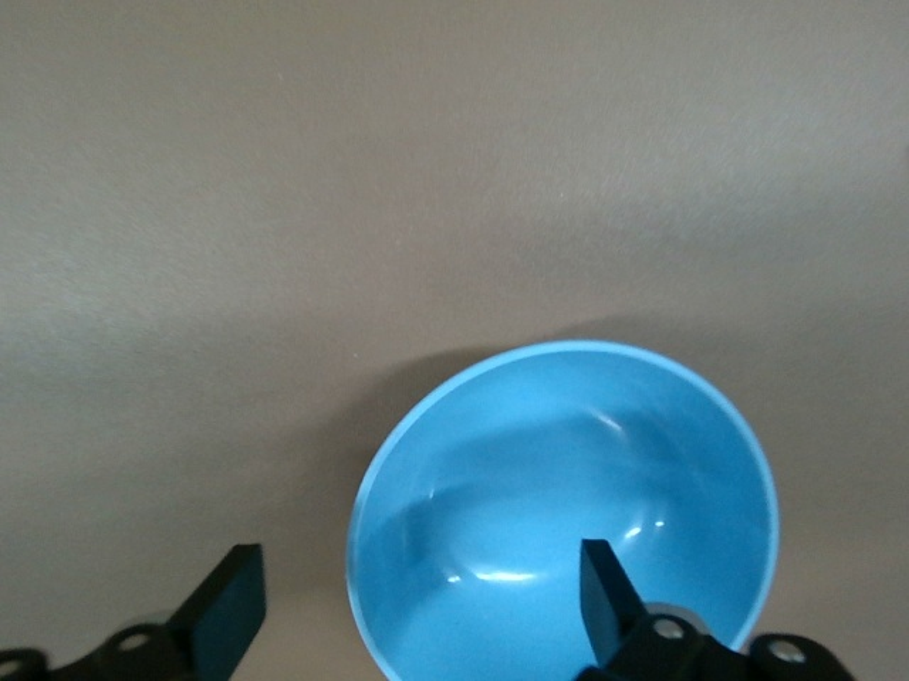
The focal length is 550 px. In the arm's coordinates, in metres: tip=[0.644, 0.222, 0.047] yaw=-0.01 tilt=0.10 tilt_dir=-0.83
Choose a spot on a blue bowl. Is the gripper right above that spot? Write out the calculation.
Blue bowl: pixel (554, 446)
Going straight down, the gripper lands at: (423, 499)
Gap right in the image ≈ 0.050 m
Gap up in the image ≈ 0.016 m
Image right, in the arm's axes = (cos(yaw), sin(yaw)) = (cos(-0.01), sin(-0.01)) = (1.000, -0.010)
Image up, in the arm's axes = (-sin(yaw), cos(yaw)) = (0.010, 1.000)
Move = gap right · image right + gap up · image up = 0.050 · (1.000, -0.010) + 0.016 · (0.010, 1.000) = (0.050, 0.015) m
New position = tip + move = (0.644, 0.222) + (0.050, 0.015) = (0.694, 0.237) m
Length of the move = √(0.050² + 0.015²) = 0.052 m
Lined up (within 0.02 m)? 0.052 ≥ 0.02, so no
